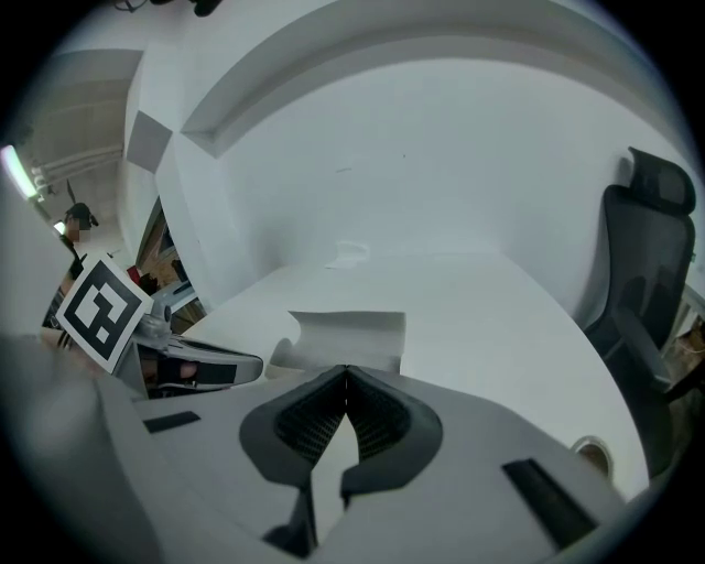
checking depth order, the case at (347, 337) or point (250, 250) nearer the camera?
Closer: the case at (347, 337)

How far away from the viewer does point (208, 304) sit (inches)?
Around 29.4 in.

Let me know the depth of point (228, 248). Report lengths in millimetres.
648 mm from the camera.

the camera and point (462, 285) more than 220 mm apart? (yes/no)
Yes

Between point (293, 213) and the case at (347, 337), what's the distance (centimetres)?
Straight line: 49.9 cm.

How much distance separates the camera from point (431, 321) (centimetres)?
Approximately 23.7 cm.

